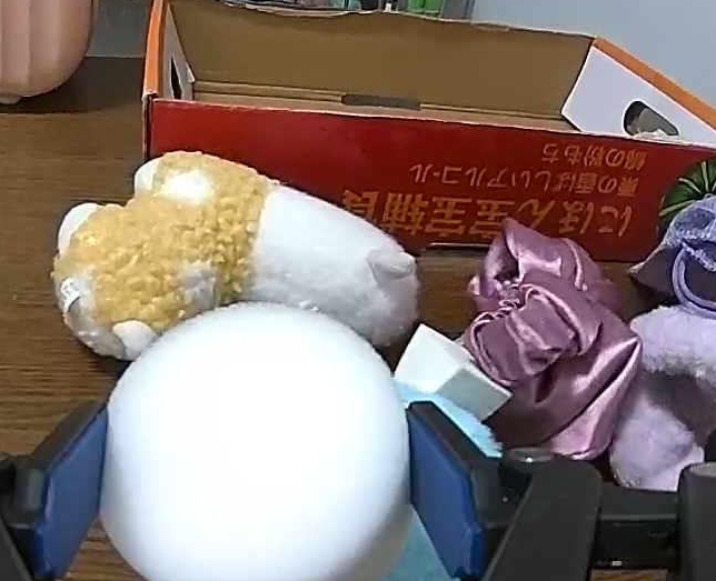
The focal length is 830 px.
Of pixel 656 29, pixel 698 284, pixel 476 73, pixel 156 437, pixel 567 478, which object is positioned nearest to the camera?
pixel 567 478

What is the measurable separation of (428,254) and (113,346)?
0.590 ft

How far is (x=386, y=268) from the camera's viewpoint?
29.8 cm

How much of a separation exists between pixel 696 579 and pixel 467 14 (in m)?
2.19

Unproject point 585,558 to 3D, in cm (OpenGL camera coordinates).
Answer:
(2.5, -2.9, -8.3)

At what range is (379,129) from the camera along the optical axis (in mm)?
358

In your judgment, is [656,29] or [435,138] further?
[656,29]

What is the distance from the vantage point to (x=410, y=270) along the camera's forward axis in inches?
11.89

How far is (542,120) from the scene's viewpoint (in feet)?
2.03

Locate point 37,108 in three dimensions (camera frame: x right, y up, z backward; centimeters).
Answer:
(-20.5, 11.6, -49.6)

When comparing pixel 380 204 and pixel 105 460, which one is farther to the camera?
pixel 380 204

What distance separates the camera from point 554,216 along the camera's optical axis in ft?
1.32

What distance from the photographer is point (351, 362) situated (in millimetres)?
139

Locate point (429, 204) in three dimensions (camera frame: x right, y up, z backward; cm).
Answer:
(3.3, 3.9, -38.5)

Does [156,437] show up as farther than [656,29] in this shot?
No

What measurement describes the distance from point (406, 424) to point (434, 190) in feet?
0.82

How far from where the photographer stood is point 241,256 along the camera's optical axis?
0.30m

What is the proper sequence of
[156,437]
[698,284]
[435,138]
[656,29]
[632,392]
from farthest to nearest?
[656,29], [435,138], [698,284], [632,392], [156,437]

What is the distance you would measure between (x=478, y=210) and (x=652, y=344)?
142 millimetres

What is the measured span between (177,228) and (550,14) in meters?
1.61

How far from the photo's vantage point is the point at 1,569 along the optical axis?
0.244 ft

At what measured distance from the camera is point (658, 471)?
0.27 m

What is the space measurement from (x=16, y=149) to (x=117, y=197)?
84 mm
